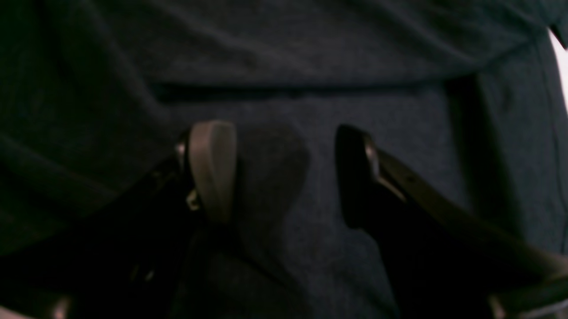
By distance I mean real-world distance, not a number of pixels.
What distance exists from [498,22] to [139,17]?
225 mm

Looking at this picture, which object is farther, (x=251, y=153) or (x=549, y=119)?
(x=549, y=119)

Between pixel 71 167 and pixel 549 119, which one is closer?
pixel 71 167

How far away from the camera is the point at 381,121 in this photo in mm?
144

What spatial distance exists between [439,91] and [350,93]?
5.9cm

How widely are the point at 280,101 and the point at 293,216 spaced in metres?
0.062

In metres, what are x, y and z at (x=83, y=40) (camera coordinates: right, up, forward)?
(-0.100, 0.059, 0.120)

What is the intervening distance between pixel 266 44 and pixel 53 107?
11.1cm

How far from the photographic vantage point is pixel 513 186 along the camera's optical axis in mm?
140

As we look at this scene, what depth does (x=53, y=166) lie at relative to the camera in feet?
0.360

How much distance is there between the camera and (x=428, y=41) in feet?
0.488

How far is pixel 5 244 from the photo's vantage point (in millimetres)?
101

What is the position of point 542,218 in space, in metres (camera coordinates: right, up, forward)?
(0.152, -0.035, 0.140)

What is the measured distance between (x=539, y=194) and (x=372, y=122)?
0.110 m

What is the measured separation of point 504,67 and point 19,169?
0.275m

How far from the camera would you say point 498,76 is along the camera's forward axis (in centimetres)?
15.6

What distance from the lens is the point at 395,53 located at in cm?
14.7

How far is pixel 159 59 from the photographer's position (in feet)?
0.415

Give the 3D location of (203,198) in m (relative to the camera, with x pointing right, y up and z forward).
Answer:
(-0.028, -0.013, 0.084)

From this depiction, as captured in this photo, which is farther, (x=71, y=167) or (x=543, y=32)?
(x=543, y=32)

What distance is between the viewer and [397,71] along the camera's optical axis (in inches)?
5.70
